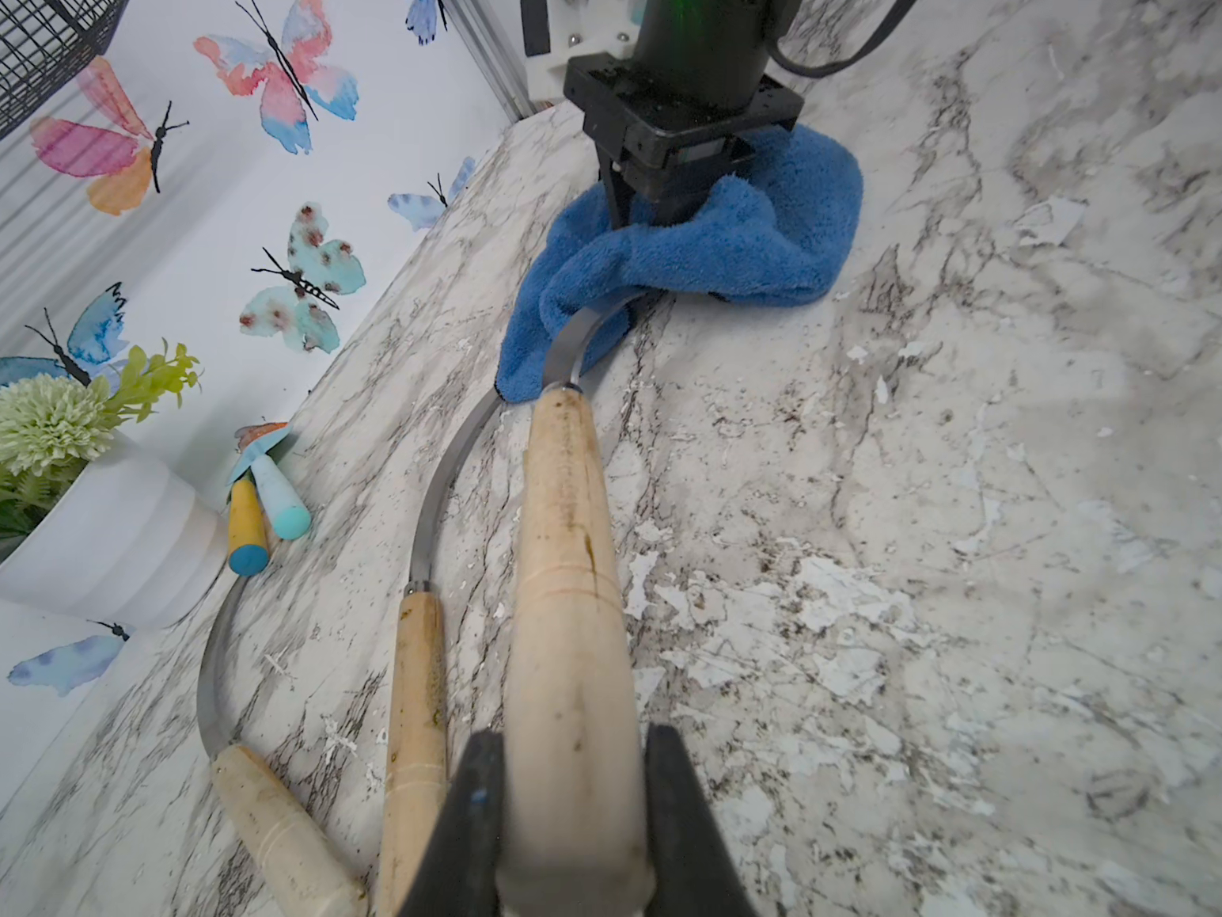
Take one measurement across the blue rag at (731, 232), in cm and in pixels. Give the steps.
Physical size: about 17.3 cm
Edge pixels: (515, 309), (862, 187)
Size in the image = sqrt((862 - 515)^2 + (309 - 187)^2) = 368 px
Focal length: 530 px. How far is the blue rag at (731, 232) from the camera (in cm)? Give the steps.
Depth = focal length * physical size / size in the image = 530 * 17.3 / 368 = 24.9 cm
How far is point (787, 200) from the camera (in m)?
0.245
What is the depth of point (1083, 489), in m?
0.154
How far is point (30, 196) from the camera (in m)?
0.415
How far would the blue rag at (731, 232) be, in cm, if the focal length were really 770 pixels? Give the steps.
Depth = focal length * physical size / size in the image = 770 * 17.3 / 368 = 36.2 cm
